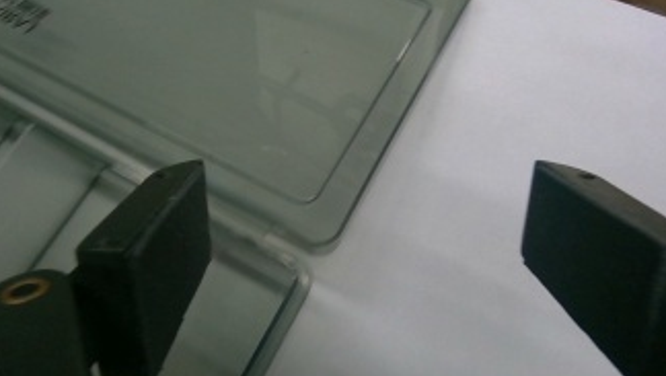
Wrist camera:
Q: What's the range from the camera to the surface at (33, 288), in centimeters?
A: 6.4 centimeters.
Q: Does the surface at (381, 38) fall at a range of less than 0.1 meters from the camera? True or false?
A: False.
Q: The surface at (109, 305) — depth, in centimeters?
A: 6.7 centimeters.
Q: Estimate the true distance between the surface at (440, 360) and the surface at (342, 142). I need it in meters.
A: 0.084 meters.
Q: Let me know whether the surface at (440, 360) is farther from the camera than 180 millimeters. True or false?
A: False.
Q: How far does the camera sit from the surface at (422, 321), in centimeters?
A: 15.0 centimeters.
